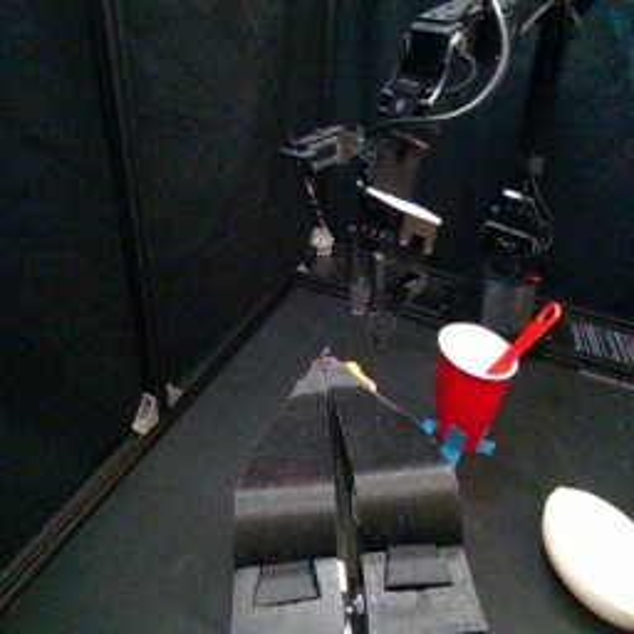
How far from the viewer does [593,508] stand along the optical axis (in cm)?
40.6

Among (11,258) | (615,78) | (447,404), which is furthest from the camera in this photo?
(615,78)

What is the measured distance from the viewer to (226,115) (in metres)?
0.551

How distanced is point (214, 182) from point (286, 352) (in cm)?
22.4

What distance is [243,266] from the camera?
65.7cm

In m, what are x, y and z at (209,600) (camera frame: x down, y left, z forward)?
(0.195, 0.101, 0.356)

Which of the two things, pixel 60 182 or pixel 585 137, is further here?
pixel 585 137

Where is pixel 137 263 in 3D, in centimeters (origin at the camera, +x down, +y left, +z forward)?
(-4.8, 20.5, 43.8)

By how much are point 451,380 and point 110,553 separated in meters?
0.388

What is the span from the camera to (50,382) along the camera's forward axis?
1.246 feet

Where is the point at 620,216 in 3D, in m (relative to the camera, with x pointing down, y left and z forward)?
(-0.143, -0.556, 0.707)

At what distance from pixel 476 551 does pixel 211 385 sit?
0.376 meters

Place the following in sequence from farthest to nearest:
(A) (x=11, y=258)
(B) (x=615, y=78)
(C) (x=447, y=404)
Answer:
(B) (x=615, y=78) → (C) (x=447, y=404) → (A) (x=11, y=258)

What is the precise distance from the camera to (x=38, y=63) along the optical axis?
32.4cm

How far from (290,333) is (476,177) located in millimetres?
446

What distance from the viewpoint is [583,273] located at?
759 mm

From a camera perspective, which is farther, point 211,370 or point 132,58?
point 211,370

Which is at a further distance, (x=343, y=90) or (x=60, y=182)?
(x=343, y=90)

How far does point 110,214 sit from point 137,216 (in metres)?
0.027

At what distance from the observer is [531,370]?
0.622m

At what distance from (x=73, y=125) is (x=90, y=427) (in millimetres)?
240

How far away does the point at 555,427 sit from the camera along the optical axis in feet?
1.752

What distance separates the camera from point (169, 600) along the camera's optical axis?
0.354 metres
